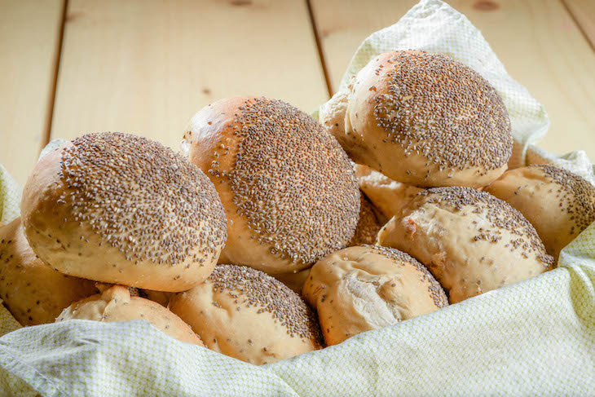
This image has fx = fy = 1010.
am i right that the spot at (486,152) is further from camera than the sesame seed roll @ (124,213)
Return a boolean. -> True
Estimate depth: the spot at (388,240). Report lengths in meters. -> That's 0.521 m.
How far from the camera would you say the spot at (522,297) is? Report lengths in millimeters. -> Roughly 465 mm.
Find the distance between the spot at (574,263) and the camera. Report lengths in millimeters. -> That's 489 mm.
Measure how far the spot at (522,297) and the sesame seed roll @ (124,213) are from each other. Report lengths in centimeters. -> Somewhere around 18.4 cm.
